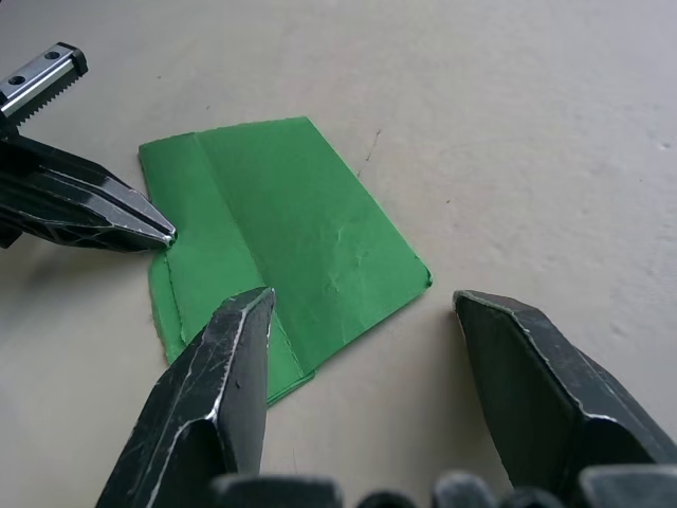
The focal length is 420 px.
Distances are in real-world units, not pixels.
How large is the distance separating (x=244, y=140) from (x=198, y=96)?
0.05m

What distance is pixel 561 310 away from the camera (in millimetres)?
100

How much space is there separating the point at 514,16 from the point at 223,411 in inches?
6.74

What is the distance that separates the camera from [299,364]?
11.1cm

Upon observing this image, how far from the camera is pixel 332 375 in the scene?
4.22 inches

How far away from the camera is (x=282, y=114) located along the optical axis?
6.75 inches

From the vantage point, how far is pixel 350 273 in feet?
0.39

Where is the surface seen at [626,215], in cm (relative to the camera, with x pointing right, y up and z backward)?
(7.5, 1.0, -10.7)

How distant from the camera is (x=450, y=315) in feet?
0.35

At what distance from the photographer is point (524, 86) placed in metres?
0.14

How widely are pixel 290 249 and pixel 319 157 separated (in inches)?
1.55

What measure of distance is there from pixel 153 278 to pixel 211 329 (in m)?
0.09

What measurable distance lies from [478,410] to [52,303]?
0.523 feet

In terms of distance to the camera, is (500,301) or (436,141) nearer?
(500,301)

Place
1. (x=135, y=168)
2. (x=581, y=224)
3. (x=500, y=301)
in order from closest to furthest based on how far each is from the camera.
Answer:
(x=500, y=301) < (x=581, y=224) < (x=135, y=168)

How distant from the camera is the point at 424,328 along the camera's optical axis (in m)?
0.11

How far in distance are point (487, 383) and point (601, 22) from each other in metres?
0.14

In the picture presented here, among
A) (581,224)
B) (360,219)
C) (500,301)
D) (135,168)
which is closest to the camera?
(500,301)

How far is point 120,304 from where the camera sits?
0.15 metres

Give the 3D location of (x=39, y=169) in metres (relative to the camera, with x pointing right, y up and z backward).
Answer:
(-0.110, 0.030, -0.150)

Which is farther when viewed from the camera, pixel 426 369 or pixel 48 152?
pixel 48 152

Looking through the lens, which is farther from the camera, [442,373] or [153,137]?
[153,137]

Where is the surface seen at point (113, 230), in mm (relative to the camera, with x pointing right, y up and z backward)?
(-78, 8, -143)
